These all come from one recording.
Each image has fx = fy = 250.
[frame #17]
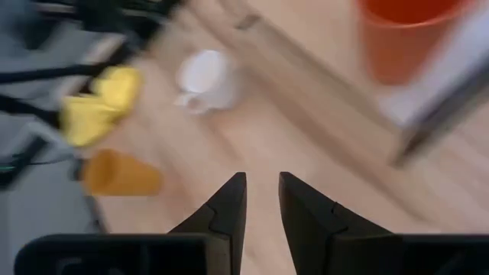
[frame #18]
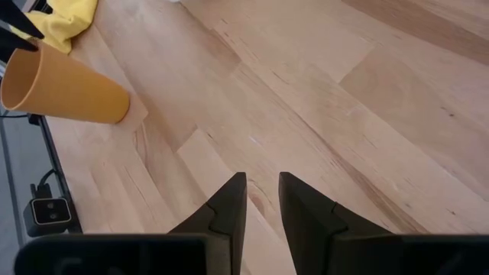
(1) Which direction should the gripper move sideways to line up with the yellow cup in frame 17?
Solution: left
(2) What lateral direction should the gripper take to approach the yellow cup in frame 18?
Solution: left
